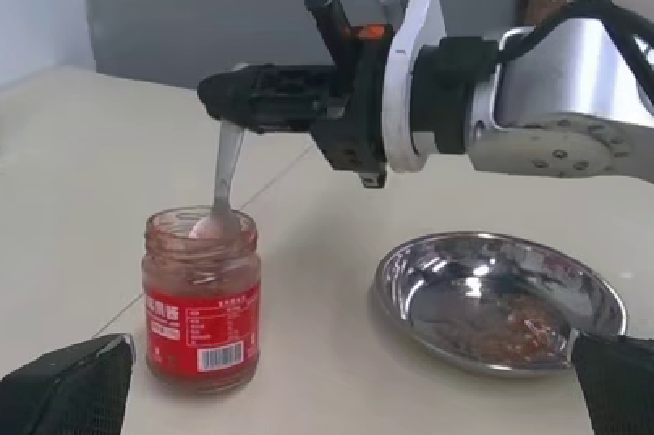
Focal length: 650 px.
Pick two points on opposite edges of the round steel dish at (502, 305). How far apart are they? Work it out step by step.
Actual size ≈ 13.4 cm
Edge pixels: (375, 286), (625, 325)
Apparent size = √((625 − 375)² + (325 − 286)²) = 253 px
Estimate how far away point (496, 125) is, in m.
0.256
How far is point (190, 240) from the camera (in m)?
0.281
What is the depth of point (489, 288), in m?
0.393
